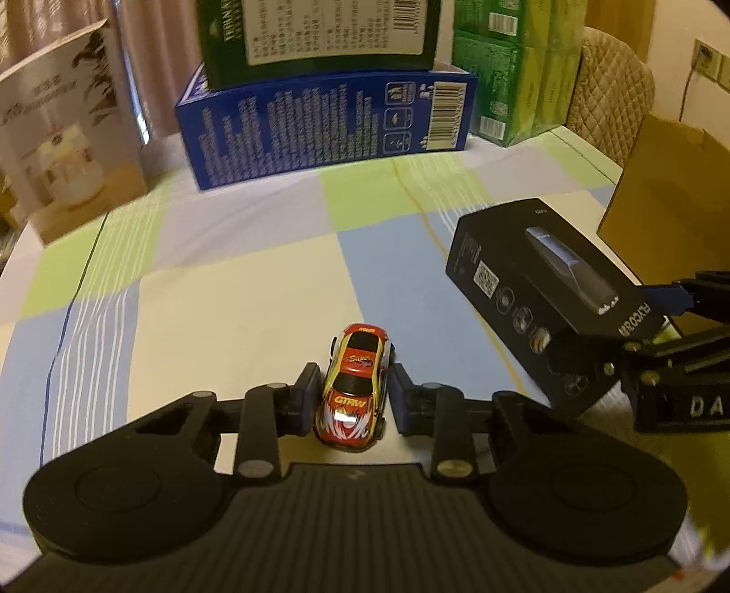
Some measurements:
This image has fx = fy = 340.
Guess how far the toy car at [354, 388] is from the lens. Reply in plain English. From the viewpoint of this photo, the toy car at [354, 388] is 0.140 m away.
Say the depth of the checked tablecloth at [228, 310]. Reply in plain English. The checked tablecloth at [228, 310] is at a depth of 0.198 m.
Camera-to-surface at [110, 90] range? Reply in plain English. Measured from the camera, the surface at [110, 90] is 0.194 m away.
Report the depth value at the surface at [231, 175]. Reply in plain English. In this image, the depth of the surface at [231, 175] is roughly 0.282 m.
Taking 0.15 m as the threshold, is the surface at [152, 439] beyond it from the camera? no
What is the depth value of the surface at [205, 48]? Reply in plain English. The distance from the camera to the surface at [205, 48] is 0.193 m.
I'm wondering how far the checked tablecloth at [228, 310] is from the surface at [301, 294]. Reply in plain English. A straight line from the surface at [301, 294] to the checked tablecloth at [228, 310] would be 0.046 m long.
